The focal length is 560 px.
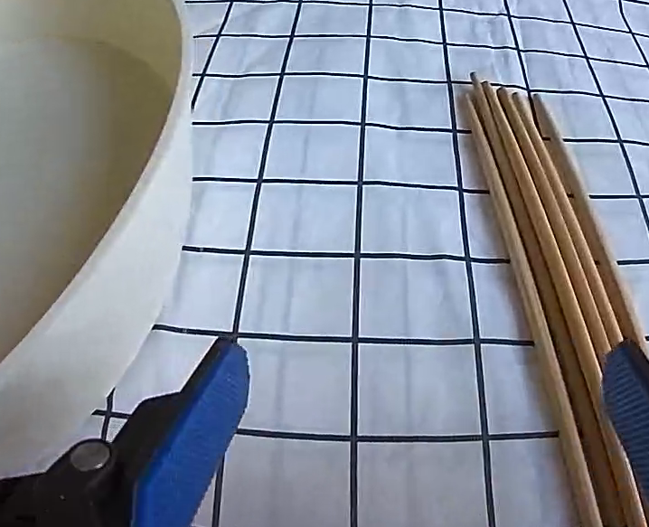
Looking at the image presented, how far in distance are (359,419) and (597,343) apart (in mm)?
96

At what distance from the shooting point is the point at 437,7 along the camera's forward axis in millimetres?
329

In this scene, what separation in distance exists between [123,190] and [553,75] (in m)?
0.244

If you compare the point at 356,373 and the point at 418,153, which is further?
the point at 418,153

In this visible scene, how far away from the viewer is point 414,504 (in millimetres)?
175

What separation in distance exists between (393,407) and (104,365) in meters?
0.102

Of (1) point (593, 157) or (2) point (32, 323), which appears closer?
(2) point (32, 323)

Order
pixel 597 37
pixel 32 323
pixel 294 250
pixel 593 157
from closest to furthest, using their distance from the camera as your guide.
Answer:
1. pixel 32 323
2. pixel 294 250
3. pixel 593 157
4. pixel 597 37

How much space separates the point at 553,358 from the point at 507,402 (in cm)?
2.5

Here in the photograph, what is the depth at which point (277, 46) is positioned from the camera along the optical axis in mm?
309

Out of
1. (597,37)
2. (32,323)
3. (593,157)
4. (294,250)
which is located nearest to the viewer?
(32,323)

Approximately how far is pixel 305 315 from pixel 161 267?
60 mm

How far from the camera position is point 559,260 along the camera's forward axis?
8.40 inches

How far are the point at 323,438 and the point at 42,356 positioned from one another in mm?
101

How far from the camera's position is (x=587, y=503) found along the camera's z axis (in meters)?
0.166

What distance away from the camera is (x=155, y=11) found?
0.227m

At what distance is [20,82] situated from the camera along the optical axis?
10.45 inches

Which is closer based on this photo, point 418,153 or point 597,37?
point 418,153

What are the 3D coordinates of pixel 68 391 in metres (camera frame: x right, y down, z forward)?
(-0.080, 0.041, 0.156)

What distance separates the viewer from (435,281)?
22.2 cm

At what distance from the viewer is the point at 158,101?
0.251m

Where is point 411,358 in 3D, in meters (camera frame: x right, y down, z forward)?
(0.032, 0.036, 0.205)

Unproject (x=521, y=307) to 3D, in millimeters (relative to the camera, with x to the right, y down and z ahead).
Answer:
(79, 19, 213)
